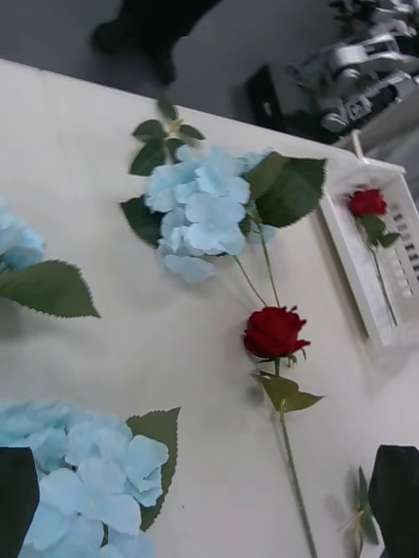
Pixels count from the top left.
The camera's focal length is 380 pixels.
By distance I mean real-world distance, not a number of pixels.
the spot at pixel <176, 143> to the spot at pixel <296, 323> straight line = 29 cm
estimated 3D distance, the spot at pixel <201, 535> to the spot at pixel <221, 245> = 29 cm
the spot at pixel <356, 548> observed depth = 54 cm
camera-nearest of the spot at pixel <221, 245> and the spot at pixel <60, 384> = The spot at pixel <60, 384>
range to the spot at pixel <201, 535> = 38 cm
lens-to-spot at pixel <296, 323> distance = 49 cm
